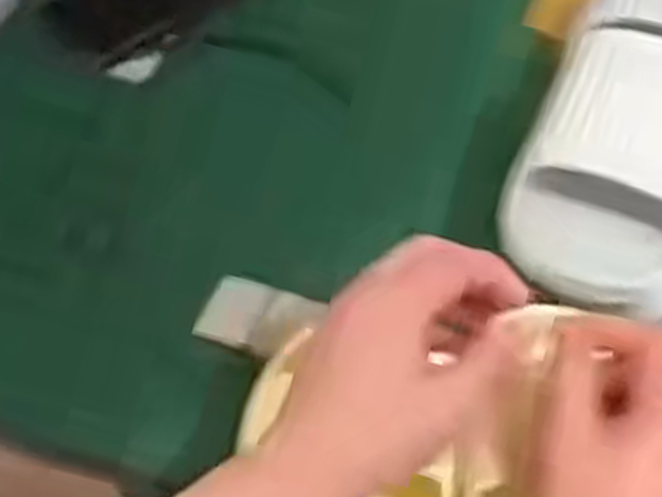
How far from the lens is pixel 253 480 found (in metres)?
0.45

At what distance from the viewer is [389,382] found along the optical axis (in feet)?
1.53

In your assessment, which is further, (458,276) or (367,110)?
(367,110)

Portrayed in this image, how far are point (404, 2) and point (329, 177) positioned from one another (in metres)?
0.12

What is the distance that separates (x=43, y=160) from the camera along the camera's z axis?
27.97 inches

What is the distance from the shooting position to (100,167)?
0.72 metres

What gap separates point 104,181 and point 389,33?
19.6 centimetres

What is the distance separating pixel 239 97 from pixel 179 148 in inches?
2.11

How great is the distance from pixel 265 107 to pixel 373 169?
8.4 cm

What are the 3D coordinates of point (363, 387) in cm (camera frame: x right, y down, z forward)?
(1.3, 5.4, 46.6)

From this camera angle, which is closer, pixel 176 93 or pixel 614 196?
pixel 614 196

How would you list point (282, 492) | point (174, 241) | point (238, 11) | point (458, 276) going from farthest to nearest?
1. point (238, 11)
2. point (174, 241)
3. point (458, 276)
4. point (282, 492)

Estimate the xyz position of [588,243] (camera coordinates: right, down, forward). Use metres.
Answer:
(0.125, -0.003, 0.584)

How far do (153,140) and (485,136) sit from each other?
0.20m

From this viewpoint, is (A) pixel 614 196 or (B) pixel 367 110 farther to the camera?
(B) pixel 367 110

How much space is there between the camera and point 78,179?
28.12 inches

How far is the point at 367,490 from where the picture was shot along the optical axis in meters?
0.46

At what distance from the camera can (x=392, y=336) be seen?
476 millimetres

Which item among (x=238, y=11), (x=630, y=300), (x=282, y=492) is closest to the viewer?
(x=282, y=492)

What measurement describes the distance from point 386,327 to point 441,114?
27.5cm

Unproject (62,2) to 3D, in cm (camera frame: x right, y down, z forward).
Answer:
(-16.9, -15.5, 75.1)

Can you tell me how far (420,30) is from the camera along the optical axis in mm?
726

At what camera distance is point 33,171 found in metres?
0.71
